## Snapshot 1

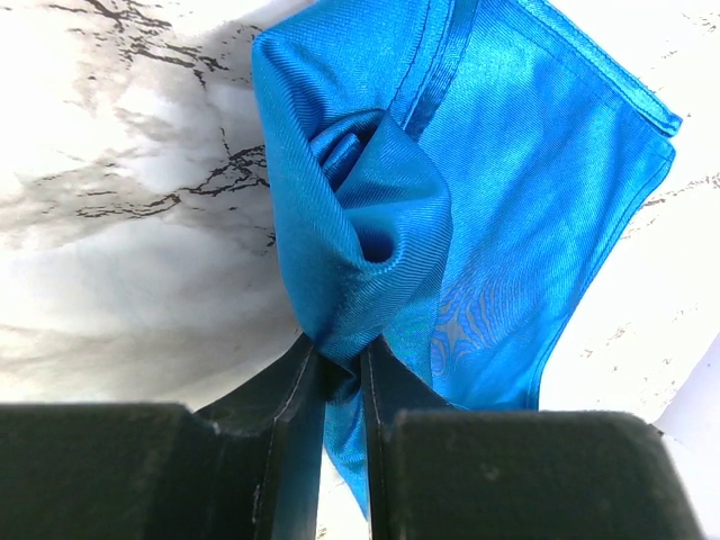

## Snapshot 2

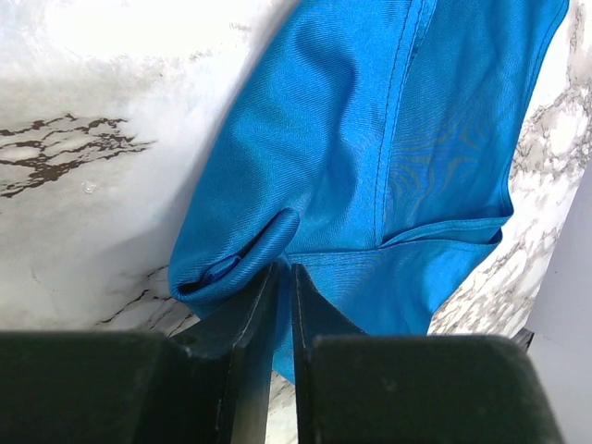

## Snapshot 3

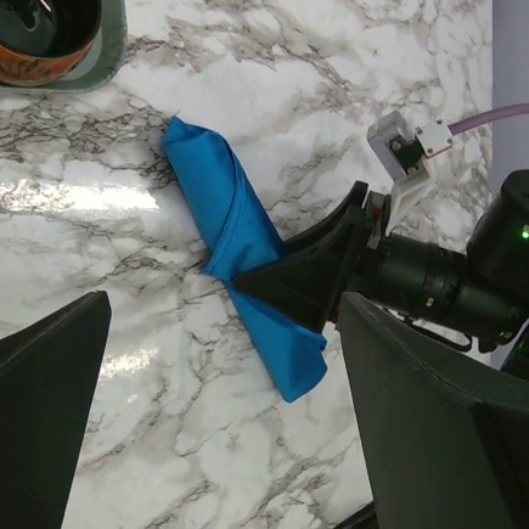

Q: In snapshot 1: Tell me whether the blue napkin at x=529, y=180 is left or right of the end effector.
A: right
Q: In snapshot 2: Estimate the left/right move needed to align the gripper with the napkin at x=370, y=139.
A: 0.040 meters right
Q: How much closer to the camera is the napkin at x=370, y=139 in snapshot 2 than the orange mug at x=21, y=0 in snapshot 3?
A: 0.104 meters
